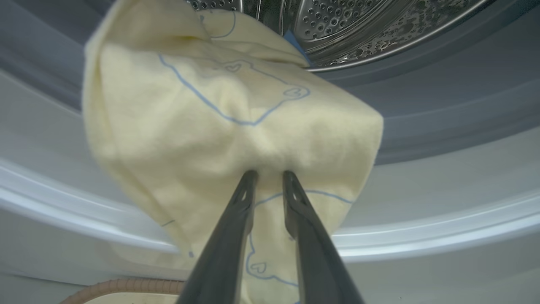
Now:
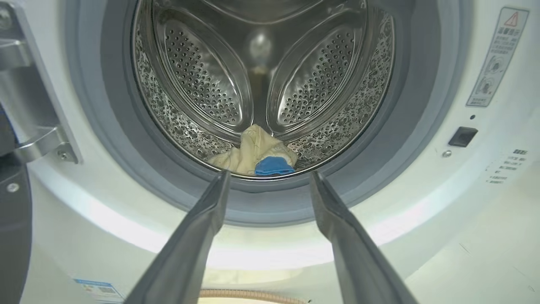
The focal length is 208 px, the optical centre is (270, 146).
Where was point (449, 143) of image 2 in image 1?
out of view
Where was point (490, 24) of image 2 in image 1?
out of view
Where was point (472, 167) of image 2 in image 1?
out of view
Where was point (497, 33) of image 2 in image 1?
out of view
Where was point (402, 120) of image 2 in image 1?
out of view
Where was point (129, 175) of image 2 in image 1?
out of view
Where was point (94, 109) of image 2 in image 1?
out of view
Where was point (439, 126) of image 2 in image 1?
out of view
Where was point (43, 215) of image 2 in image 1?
out of view
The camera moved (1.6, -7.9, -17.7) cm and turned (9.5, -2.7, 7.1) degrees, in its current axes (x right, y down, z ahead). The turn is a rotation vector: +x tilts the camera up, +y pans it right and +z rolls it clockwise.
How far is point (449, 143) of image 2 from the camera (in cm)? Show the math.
In image 1: out of view, so can't triangulate
Depth by eye ~ 21.4 cm
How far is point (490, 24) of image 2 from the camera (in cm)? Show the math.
In image 1: out of view, so can't triangulate
Depth by eye ~ 15.0 cm
